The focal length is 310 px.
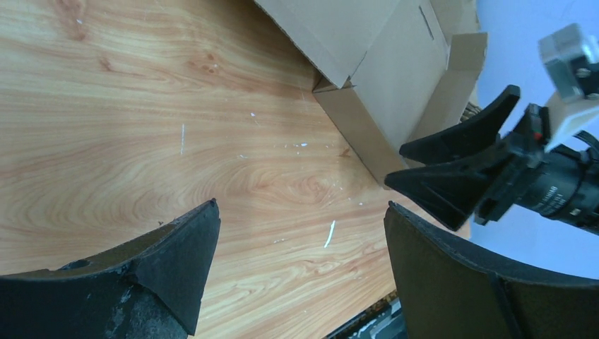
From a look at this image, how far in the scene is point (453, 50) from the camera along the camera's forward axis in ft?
1.790

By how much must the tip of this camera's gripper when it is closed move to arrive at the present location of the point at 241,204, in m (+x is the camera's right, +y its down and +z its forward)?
(-0.053, 0.010, 0.113)

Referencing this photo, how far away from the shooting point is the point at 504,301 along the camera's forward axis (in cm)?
6.1

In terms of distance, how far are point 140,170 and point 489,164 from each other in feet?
0.813

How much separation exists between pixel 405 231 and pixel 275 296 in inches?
7.94

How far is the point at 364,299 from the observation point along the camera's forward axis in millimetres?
393

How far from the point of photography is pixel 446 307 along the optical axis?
3.37 inches

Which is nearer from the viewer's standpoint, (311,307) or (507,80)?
(311,307)

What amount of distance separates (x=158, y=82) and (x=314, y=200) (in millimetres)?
188

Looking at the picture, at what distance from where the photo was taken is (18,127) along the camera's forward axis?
0.526ft

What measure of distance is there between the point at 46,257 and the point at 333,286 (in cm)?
26.7

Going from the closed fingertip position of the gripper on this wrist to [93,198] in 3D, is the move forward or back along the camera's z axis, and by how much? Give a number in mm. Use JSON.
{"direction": "forward", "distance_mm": 34}

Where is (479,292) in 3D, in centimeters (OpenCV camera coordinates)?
(4.0, 2.8, 7.0)

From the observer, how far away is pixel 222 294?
24.5cm

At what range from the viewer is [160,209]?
213 millimetres

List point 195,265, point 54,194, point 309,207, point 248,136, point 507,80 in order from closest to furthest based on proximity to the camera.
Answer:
1. point 195,265
2. point 54,194
3. point 248,136
4. point 309,207
5. point 507,80

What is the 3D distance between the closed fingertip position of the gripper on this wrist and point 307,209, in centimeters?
17.5

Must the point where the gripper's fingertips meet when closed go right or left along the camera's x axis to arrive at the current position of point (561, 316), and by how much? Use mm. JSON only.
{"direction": "right", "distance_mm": 44}

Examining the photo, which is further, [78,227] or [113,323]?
[78,227]

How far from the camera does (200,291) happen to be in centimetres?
12.2

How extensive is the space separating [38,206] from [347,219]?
0.953 feet

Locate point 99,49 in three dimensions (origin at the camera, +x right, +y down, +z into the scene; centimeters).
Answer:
(-12.9, -7.7, 18.9)

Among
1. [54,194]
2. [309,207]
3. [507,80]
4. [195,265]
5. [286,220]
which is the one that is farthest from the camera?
[507,80]

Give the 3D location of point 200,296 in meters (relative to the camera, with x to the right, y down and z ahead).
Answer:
(-0.042, 0.050, 0.122)

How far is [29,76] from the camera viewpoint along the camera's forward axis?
0.539 feet

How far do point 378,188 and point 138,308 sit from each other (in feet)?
1.261

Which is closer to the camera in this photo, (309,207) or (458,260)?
(458,260)
